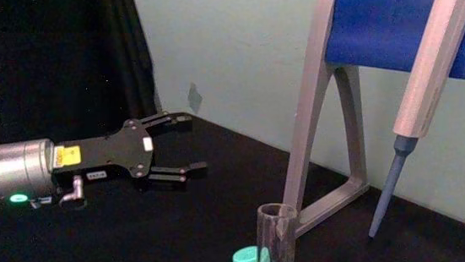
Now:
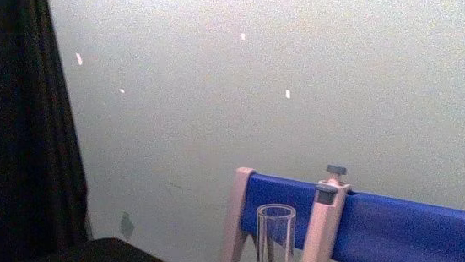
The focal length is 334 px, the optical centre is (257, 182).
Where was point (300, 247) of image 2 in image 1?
[409, 66]
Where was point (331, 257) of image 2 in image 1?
[450, 73]
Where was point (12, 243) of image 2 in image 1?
[93, 119]
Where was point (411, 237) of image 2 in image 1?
out of view
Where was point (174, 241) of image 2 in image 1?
[244, 108]
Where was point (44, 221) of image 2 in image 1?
[117, 97]
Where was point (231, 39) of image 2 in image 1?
out of view
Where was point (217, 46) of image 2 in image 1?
out of view
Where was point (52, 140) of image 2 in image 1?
[113, 9]
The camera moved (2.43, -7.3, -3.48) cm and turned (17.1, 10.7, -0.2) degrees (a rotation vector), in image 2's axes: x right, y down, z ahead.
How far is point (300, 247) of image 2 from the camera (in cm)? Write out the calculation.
In image 1: (409, 66)
Lens distortion: small
With the camera's turn undone = (409, 66) rotated by (-17.1, -10.7, 0.2) degrees = (333, 174)
Disparity in y = 174 − 247 = -73 px
Pixels from centre = 174 − 182 = -8 px
Depth = (focal length × move down − pixels from centre × move ahead) ÷ disparity = (334 × (-7.3) − (-8) × (-3.48)) ÷ (-73) = (-2438.2 − 27.84) ÷ (-73) = -2466.04 ÷ (-73) = 33.8 cm
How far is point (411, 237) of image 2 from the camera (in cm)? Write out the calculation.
In image 1: out of view, so can't triangulate
Depth ≈ 27.5 cm
